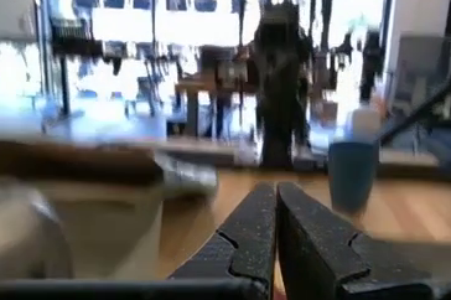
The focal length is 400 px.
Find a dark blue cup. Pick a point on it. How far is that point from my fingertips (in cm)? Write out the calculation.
Where the fingertips would meet: pixel (275, 200), depth ≈ 11.0 cm
Dark blue cup: pixel (353, 155), depth ≈ 58.6 cm
Forward = object depth - fingertip depth = 58.6 - 11.0 = 47.6 cm
Right of the fingertips ≈ 15.9 cm
Down from the fingertips ≈ 1.8 cm
Distance = √(forward² + right² + down²) = √(47.6² + 15.9² + 1.8²) = 50.2 cm
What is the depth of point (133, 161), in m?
0.371
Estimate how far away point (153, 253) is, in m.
0.444
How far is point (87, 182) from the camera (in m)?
0.389
